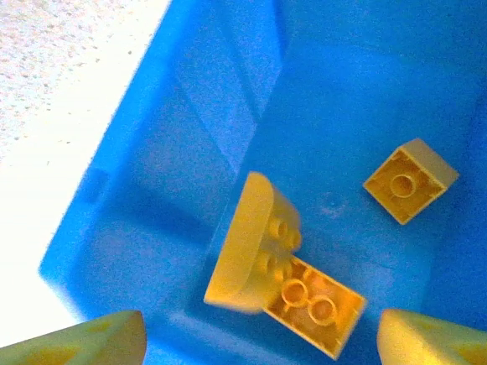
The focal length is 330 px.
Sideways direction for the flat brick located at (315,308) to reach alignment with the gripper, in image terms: left.
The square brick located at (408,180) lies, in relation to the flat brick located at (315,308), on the right side of it in the image.
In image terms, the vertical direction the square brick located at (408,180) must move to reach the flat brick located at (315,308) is down.
